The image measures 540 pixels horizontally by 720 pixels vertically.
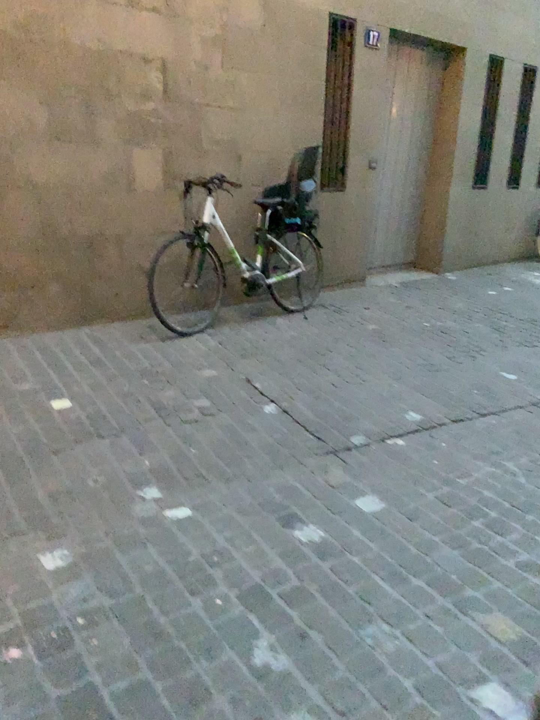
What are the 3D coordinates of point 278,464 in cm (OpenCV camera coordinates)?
(4, 51, 275)

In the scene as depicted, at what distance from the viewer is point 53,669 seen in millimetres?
1587

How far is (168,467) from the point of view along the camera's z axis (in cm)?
264

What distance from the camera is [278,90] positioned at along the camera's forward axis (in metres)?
4.86

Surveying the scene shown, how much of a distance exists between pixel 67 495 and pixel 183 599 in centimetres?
78

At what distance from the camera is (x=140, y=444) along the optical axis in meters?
2.81

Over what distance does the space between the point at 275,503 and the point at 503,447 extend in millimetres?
1322

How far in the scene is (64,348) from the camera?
152 inches

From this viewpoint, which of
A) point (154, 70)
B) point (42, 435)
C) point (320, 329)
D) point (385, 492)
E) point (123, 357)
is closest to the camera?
point (385, 492)

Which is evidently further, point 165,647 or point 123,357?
point 123,357

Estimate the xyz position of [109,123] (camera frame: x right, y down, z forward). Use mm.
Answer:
(-1042, -1495, 3922)

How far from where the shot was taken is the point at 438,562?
82.6 inches

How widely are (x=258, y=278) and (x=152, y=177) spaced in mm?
1082

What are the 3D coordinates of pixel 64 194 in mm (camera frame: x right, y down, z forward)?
(-1305, -1010, 3828)

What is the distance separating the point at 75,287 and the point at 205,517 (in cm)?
232

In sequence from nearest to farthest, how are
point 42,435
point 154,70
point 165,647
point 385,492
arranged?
point 165,647 → point 385,492 → point 42,435 → point 154,70

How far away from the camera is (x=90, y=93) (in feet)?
12.4

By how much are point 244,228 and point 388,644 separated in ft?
12.1

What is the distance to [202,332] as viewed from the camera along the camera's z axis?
4371 millimetres

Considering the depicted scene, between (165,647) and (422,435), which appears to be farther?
(422,435)

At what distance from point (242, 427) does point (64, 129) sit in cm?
221

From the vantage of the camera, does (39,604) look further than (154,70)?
No

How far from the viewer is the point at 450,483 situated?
104 inches
